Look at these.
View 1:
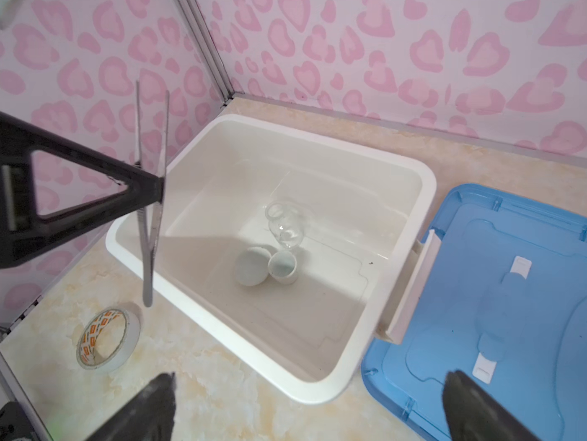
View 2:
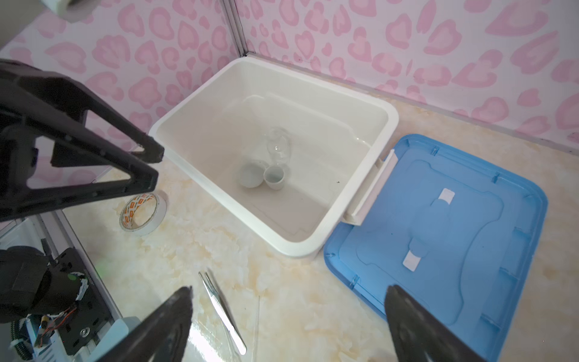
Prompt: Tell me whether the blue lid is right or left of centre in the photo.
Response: right

